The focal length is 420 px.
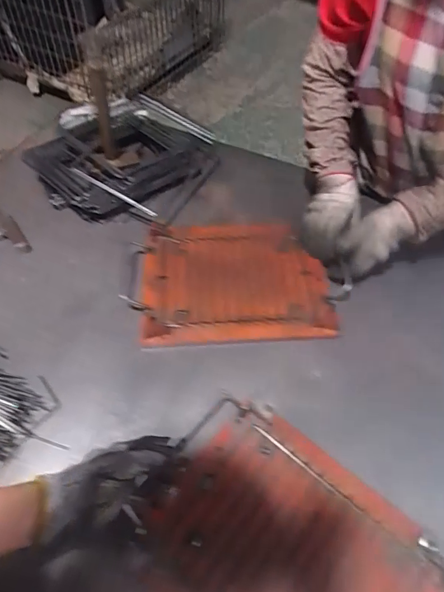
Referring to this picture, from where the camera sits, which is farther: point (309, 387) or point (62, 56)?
point (62, 56)

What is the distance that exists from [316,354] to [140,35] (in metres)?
2.349

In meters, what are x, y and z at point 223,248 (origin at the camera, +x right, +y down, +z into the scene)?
(0.003, -0.085, 0.745)

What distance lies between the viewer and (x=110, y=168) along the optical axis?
783 millimetres

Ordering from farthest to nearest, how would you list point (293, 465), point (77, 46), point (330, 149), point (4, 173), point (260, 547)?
point (77, 46) → point (4, 173) → point (330, 149) → point (293, 465) → point (260, 547)

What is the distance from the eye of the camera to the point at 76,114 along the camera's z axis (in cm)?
95.6

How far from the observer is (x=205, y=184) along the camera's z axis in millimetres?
876

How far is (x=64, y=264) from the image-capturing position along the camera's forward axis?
0.743 m

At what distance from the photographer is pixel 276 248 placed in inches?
29.39

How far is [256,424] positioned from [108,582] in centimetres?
23.6

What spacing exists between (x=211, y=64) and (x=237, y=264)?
225.8cm

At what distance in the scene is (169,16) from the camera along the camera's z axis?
228.4 centimetres

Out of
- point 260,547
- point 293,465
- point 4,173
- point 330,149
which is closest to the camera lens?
point 260,547

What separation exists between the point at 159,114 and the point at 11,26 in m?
1.731

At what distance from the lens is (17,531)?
1.233ft

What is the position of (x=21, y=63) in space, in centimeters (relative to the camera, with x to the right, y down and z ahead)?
(-104.9, -121.9, 219.2)

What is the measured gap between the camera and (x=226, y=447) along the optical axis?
540 mm

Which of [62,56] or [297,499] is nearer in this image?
[297,499]

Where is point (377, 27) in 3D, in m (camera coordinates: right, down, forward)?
(0.214, -0.371, 0.570)

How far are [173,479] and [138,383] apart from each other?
0.148m

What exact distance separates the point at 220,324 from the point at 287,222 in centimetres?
25.5

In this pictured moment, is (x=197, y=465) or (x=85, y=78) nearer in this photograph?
(x=197, y=465)

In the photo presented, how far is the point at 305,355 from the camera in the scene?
24.66 inches
